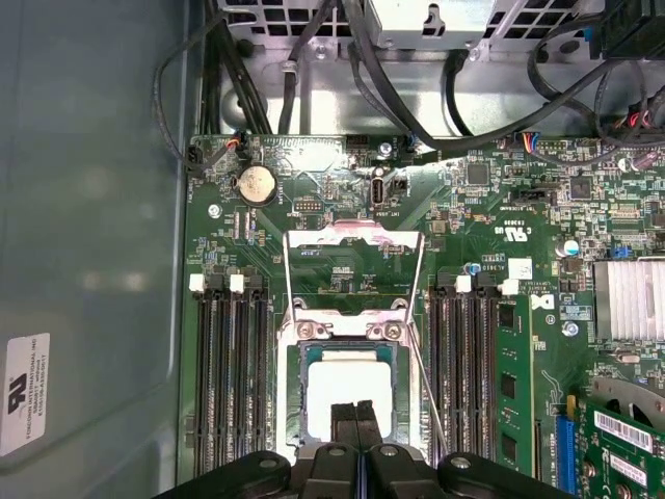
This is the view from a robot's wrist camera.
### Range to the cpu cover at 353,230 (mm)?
Looks like 172 millimeters.

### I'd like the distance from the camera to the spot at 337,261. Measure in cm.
The spot at 337,261 sits about 22.6 centimeters away.

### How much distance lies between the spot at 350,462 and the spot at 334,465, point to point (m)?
Around 0.005 meters.

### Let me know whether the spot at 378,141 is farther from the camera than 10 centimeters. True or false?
true

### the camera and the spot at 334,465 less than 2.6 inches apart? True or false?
false

